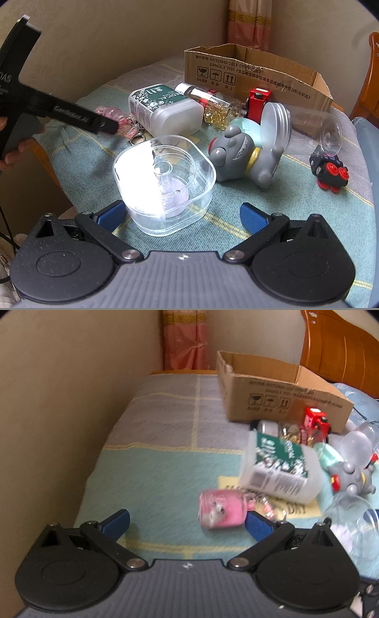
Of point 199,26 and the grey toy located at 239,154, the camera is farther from point 199,26.
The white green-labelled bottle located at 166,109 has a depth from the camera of 18.6 cm.
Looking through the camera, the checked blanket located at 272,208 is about 15.2 cm away.
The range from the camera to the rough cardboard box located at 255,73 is 22.0 cm.
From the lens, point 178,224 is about 13.0 cm away.
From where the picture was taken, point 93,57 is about 33.7 cm away.
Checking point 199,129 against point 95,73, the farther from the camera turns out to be point 95,73.
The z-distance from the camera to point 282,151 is 13.7 cm.
